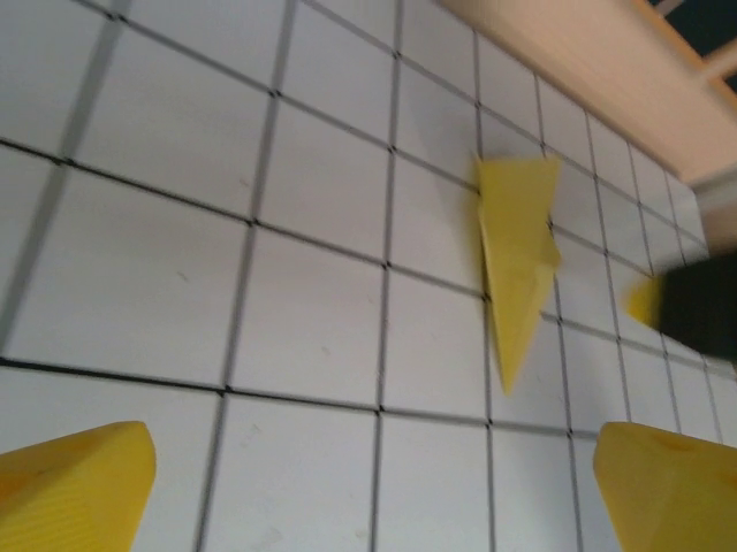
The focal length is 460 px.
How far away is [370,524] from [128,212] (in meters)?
0.221

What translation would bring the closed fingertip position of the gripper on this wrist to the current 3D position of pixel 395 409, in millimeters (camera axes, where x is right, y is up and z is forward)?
(17, -51, 202)

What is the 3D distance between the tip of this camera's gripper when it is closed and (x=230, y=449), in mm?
166

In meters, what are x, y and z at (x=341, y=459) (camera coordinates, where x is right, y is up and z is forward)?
(-0.015, -0.106, 0.266)

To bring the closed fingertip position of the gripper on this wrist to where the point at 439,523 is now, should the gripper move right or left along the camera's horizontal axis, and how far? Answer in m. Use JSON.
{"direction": "right", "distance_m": 0.045}

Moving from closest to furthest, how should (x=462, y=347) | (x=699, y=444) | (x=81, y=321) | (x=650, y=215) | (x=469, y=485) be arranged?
(x=699, y=444)
(x=81, y=321)
(x=469, y=485)
(x=462, y=347)
(x=650, y=215)

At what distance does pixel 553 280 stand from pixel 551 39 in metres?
0.289

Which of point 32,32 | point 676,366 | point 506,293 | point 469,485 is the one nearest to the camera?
point 32,32

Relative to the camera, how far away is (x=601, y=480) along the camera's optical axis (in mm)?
93

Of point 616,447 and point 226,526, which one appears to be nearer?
point 616,447

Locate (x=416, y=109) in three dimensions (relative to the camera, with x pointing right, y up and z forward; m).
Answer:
(0.043, 0.145, 0.391)

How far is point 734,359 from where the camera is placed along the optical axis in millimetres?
213

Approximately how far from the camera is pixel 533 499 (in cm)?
34.3

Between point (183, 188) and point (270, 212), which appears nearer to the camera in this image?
point (183, 188)

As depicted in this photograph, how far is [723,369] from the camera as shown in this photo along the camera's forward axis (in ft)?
1.978

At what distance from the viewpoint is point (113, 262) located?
0.226m

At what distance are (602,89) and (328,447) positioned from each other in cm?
56.7

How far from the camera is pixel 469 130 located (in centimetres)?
42.7

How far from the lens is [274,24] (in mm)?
328

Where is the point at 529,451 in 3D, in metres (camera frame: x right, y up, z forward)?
(0.127, -0.135, 0.354)

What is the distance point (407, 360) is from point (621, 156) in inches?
18.97

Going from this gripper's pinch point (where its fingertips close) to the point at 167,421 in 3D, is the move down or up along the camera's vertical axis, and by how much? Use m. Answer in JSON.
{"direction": "down", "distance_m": 0.035}

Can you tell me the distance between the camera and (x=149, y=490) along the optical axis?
0.308ft

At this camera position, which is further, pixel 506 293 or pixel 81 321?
pixel 506 293

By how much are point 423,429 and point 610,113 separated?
538mm

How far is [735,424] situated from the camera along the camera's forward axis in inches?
22.64

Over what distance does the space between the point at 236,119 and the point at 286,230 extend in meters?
0.079
